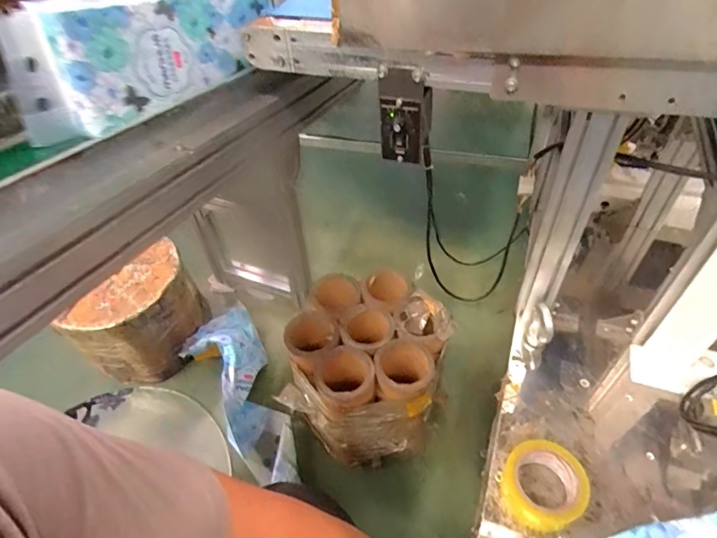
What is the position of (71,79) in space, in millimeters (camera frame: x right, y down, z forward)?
(-351, -231, 537)

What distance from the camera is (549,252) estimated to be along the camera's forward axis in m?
0.742

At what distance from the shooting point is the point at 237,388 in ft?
3.016

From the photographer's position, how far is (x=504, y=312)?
3.701 ft

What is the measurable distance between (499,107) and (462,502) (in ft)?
3.619

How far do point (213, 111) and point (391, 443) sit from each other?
62.8 cm

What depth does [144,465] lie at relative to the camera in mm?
288

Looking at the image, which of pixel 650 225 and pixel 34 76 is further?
pixel 650 225

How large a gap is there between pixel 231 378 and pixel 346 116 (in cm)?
106.8

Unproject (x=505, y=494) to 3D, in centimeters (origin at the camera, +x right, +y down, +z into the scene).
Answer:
(21.1, 32.5, 63.5)

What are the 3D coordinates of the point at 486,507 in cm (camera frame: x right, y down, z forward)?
(18.5, 34.5, 63.7)

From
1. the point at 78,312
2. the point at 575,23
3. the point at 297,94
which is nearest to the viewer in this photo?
the point at 575,23

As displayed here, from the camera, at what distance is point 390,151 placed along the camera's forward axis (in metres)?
0.677

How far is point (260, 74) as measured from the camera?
0.695m

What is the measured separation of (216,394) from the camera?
39.76 inches

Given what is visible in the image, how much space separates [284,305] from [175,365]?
0.933 feet

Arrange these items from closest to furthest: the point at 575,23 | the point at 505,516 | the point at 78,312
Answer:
the point at 575,23
the point at 505,516
the point at 78,312

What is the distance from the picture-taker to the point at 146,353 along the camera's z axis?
93.1cm

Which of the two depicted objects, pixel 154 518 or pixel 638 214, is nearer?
pixel 154 518

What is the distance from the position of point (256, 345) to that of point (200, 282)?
25.9cm

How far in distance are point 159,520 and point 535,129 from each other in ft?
3.747

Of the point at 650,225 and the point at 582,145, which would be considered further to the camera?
the point at 650,225

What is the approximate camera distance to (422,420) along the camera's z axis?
78.0cm
